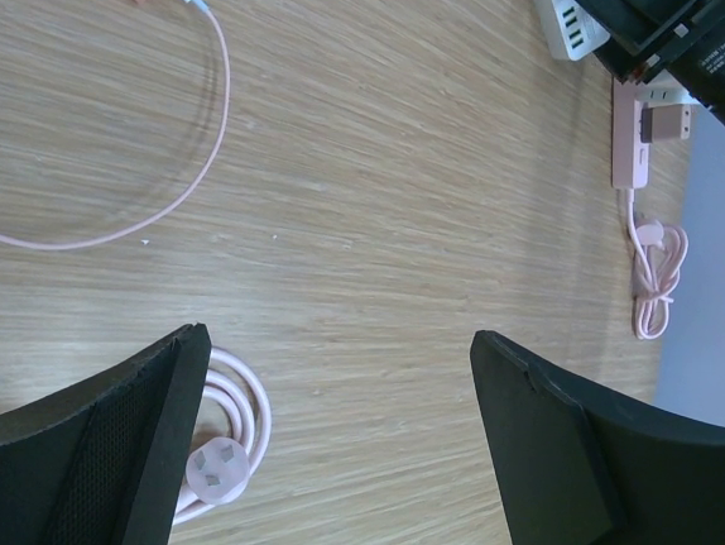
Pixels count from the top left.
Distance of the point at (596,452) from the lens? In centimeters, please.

7.8 centimeters.

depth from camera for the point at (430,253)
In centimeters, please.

42.3 centimeters.

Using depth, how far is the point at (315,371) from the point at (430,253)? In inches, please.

5.6 inches.

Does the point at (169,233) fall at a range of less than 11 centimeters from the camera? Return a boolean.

False

